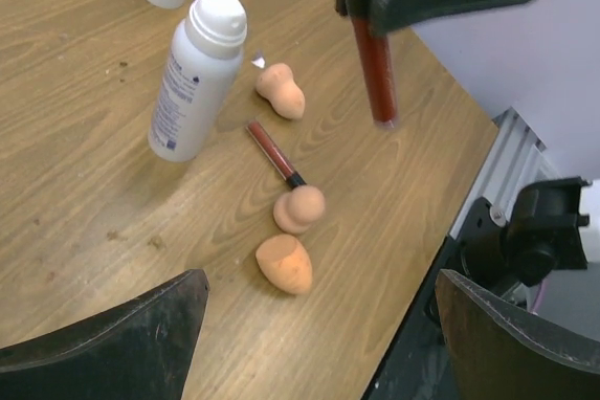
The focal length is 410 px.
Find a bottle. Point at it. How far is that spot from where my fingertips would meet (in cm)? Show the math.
Where the fingertips would meet: at (320, 280), depth ≈ 14.9 cm
Bottle: at (203, 64), depth ≈ 24.6 cm
Forward = object depth − fingertip depth = 24.6 − 14.9 = 9.7 cm
Right of the fingertips ≈ -7.5 cm
Down from the fingertips ≈ -11.8 cm
Total distance = √(forward² + right² + down²) = √(9.7² + (-7.5)² + (-11.8)²) = 17.0 cm
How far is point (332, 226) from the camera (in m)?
0.408
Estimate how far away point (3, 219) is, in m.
0.271
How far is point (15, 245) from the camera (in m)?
0.269
